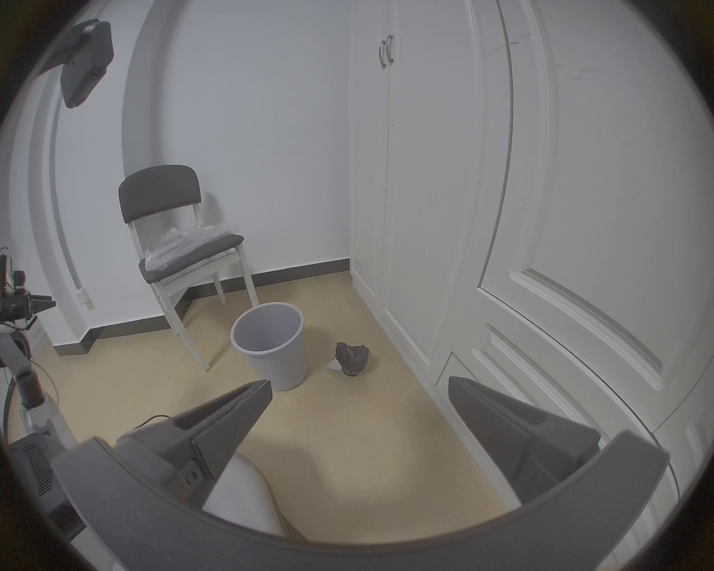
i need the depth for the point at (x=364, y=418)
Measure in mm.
Around 522 mm.
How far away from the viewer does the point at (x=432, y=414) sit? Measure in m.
About 0.522 m.
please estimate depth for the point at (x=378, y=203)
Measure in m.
I'd estimate 0.651 m.
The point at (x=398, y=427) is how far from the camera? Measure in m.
I'd say 0.495 m.
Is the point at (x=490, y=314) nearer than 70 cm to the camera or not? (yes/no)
yes
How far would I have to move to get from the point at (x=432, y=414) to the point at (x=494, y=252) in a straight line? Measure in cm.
Looks like 52.5 cm.
